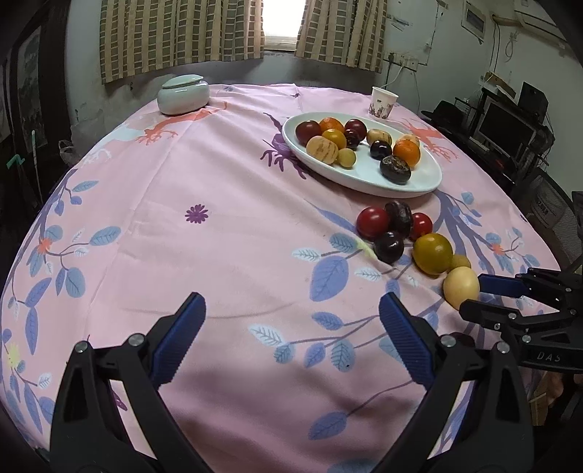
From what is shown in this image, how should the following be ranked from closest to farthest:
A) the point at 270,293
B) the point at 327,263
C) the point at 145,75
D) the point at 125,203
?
the point at 270,293, the point at 327,263, the point at 125,203, the point at 145,75

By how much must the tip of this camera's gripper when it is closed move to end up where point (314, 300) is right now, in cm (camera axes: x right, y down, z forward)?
(1.7, 1.7, 3.1)

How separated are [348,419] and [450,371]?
86 millimetres

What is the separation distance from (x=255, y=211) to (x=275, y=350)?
0.444 feet

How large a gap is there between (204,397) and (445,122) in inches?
58.53

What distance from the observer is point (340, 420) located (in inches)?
3.78

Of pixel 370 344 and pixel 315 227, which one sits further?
pixel 315 227

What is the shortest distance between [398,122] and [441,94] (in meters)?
1.105

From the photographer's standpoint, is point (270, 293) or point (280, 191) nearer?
point (270, 293)

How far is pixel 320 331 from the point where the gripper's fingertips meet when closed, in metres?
0.043

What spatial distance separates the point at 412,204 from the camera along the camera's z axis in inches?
10.26

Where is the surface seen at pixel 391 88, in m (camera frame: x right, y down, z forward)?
(0.600, -0.853, 1.046)

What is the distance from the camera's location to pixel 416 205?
26.0 cm

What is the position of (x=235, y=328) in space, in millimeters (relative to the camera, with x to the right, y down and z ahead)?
(-38, 67, 140)

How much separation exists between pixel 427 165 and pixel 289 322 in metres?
0.328

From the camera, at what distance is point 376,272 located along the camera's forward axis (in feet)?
0.602

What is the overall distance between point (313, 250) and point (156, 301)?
0.456 feet

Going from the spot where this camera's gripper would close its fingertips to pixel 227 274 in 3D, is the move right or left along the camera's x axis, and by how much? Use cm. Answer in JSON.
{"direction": "left", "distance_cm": 5.0}

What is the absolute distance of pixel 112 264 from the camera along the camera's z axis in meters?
0.157

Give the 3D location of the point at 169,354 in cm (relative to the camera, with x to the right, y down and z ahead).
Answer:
(-4.7, 4.8, 6.8)

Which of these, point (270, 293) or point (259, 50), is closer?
point (270, 293)

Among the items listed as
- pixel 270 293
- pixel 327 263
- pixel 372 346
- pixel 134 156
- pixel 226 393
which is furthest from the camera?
pixel 134 156

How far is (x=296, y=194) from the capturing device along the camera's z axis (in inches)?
9.84

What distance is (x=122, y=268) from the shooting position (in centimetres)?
15.7

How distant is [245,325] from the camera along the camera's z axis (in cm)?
14.3

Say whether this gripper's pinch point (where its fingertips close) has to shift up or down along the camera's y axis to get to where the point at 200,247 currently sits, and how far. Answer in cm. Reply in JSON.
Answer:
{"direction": "up", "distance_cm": 2.0}

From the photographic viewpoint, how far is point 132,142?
32.1 centimetres
